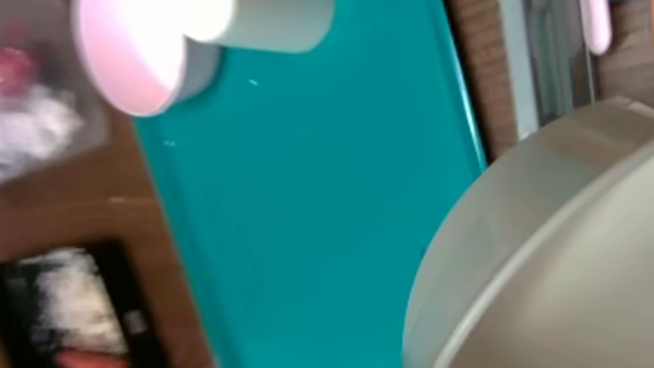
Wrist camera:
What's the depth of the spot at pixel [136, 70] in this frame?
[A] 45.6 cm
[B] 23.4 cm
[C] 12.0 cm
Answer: [A]
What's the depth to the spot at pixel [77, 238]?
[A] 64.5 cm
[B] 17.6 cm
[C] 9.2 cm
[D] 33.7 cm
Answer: [A]
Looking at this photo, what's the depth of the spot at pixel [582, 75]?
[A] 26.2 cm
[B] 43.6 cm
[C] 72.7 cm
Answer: [A]
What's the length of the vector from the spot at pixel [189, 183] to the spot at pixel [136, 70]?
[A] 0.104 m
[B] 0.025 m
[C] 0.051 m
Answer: [A]
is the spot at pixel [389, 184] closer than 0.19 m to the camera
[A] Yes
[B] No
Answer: [B]
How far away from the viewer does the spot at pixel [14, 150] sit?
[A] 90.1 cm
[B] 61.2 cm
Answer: [B]
